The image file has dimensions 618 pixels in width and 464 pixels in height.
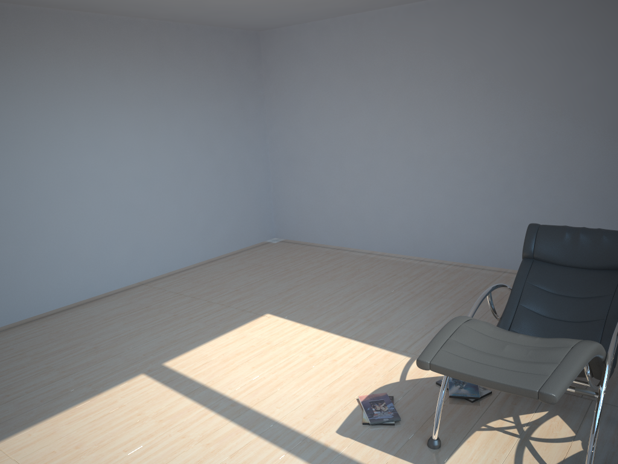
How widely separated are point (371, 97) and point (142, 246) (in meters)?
3.22

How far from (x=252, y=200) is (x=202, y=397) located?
13.7 ft

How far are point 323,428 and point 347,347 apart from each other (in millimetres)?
1112

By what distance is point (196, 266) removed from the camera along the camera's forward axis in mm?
6802

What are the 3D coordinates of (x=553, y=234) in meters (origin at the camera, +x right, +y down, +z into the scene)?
(1.72, 0.01, 3.77)

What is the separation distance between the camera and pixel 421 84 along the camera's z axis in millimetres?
6023

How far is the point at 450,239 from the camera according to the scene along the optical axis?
6.20 m

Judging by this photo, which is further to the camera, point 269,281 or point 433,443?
point 269,281

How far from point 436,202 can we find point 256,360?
3.11 meters

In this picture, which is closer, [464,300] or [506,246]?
[464,300]

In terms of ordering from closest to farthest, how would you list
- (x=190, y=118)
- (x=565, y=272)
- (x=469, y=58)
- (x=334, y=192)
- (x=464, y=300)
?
1. (x=565, y=272)
2. (x=464, y=300)
3. (x=469, y=58)
4. (x=190, y=118)
5. (x=334, y=192)

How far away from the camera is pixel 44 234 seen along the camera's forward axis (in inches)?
207

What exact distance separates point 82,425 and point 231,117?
4580 mm

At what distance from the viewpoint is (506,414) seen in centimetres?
322

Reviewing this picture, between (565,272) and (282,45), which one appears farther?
(282,45)

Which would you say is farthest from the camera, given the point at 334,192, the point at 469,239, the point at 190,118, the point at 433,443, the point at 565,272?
the point at 334,192

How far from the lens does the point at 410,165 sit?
632 centimetres

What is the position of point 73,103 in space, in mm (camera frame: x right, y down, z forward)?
(-2353, -1290, 5358)

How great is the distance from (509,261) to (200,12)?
14.1 ft

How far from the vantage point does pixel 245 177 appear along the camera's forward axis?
7.35 m

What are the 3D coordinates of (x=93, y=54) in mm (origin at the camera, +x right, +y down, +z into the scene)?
(-2201, -1819, 5476)

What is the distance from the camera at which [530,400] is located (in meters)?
3.36

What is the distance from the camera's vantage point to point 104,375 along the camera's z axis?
4.02 m
